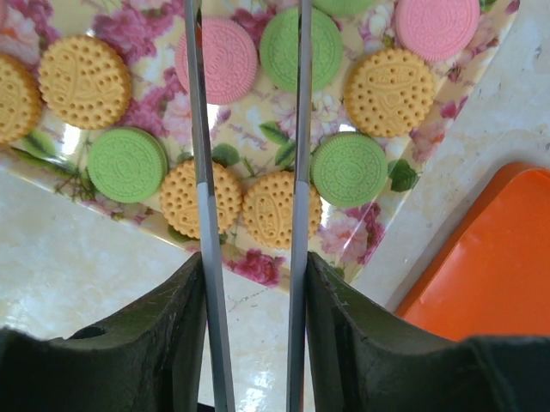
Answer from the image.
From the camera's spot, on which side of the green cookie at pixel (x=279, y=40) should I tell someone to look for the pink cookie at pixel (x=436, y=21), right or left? Right.
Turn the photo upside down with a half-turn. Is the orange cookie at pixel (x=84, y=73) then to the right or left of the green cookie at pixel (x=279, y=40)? Right.
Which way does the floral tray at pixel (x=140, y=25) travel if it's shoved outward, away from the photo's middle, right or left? Left.
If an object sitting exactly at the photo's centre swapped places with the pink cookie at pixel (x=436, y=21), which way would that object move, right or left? Right.
